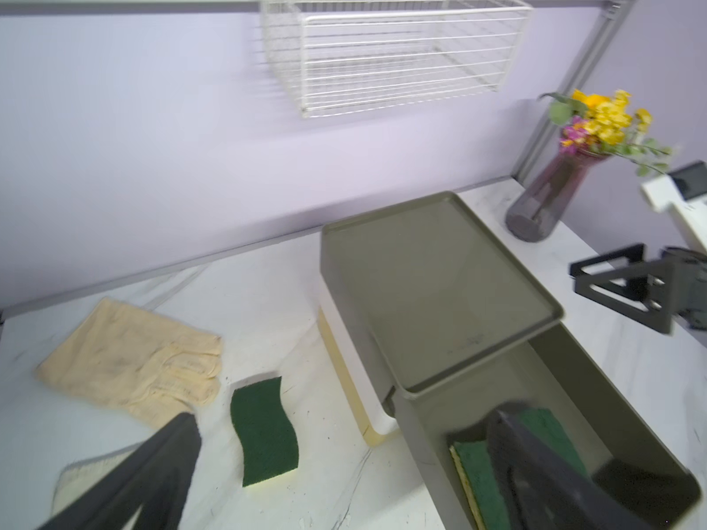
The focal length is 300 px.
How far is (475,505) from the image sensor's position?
0.834 feet

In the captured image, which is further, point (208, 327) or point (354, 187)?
point (354, 187)

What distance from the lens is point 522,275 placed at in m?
0.344

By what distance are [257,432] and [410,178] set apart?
0.560 metres

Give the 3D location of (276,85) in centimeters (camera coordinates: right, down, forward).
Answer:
(-11.2, -24.6, 43.0)

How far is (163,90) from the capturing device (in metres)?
0.376

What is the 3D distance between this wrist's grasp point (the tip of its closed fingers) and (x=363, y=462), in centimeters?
36.5

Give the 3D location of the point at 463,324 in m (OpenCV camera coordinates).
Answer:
(0.109, 0.055, 0.300)

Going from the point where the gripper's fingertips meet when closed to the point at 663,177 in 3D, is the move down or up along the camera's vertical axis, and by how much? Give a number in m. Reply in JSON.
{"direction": "up", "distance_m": 0.130}

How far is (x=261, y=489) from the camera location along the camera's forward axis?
0.373 meters

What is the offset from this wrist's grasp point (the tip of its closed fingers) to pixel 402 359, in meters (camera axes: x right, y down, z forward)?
(0.046, 0.031, 0.175)

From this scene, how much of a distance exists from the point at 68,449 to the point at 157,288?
0.770 ft

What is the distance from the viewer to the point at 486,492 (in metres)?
0.255

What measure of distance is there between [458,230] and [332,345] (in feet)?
0.779

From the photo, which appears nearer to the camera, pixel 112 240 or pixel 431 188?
pixel 112 240

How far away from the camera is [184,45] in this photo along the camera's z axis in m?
0.353

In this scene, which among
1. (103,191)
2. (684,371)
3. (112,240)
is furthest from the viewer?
(684,371)

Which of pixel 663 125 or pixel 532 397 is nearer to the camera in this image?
pixel 532 397

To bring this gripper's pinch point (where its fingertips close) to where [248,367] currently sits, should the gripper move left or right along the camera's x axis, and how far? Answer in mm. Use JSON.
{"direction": "left", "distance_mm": 161}

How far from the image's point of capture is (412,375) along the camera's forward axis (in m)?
0.264

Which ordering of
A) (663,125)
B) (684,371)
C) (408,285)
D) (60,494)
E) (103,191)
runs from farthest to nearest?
(663,125)
(684,371)
(103,191)
(60,494)
(408,285)

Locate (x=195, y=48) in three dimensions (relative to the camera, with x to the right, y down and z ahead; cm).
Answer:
(-19.5, -25.0, 35.9)

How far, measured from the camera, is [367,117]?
53.3 centimetres

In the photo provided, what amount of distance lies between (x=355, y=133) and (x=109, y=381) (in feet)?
1.745

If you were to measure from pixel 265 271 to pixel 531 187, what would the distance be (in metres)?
0.577

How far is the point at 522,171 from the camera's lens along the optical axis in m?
0.845

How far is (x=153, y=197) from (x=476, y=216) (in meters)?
0.483
